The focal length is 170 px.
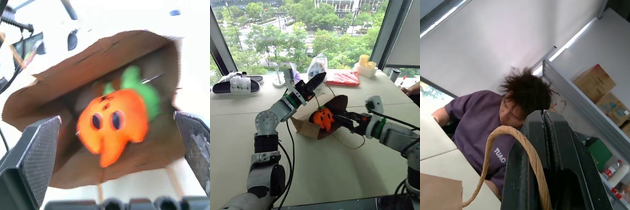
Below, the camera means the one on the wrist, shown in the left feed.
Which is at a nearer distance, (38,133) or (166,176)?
(38,133)

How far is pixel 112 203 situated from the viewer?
57mm

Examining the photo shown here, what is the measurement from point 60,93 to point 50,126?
0.130 meters

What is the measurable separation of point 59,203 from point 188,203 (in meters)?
0.039

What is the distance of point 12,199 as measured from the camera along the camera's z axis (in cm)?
6.0

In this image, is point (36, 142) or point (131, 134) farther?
point (131, 134)

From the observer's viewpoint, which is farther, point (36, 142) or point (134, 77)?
point (134, 77)

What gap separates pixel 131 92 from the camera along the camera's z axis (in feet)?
0.699

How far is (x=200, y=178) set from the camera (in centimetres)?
7.8

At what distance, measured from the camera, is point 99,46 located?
15.1 cm

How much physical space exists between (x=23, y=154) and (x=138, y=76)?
18.7 cm

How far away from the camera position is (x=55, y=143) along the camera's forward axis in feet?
0.328

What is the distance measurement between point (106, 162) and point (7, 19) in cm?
17.1

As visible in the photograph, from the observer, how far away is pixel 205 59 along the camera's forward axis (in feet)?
1.006

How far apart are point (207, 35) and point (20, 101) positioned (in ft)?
1.192

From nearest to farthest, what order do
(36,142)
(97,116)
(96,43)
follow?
1. (36,142)
2. (96,43)
3. (97,116)

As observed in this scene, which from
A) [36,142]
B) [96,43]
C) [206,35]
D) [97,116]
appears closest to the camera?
[36,142]

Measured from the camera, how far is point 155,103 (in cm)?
22.1

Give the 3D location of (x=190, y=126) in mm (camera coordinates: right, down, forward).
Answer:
(43, 11, 87)

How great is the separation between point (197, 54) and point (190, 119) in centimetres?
28.8

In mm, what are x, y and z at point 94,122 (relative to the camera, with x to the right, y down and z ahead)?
(-12, 20, 203)

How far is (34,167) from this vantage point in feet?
0.224

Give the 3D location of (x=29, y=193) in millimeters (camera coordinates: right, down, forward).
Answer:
(-29, 34, 65)
